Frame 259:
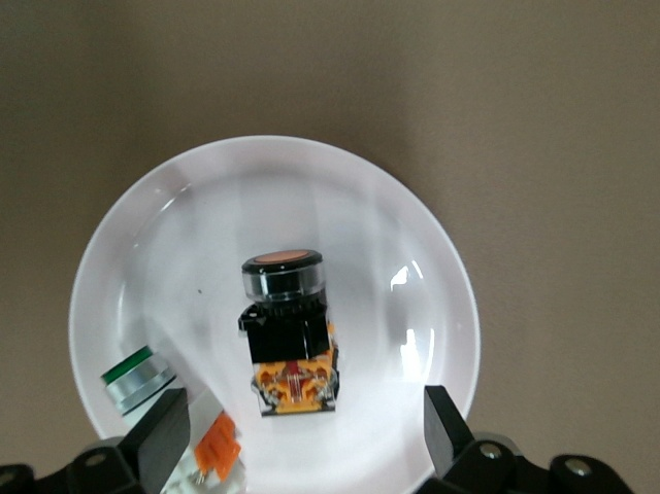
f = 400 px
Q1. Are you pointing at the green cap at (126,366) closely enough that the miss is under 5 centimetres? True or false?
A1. false

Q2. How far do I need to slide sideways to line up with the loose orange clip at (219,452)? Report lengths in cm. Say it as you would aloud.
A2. left by four centimetres

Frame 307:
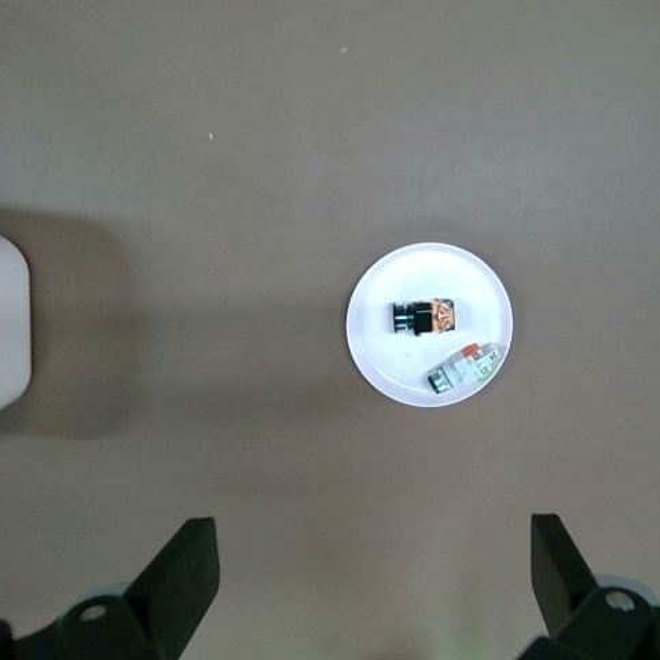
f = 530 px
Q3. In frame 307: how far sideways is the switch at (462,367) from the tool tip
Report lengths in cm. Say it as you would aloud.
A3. right by seven centimetres

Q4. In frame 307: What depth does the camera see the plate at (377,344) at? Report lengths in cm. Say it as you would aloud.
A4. sixty centimetres

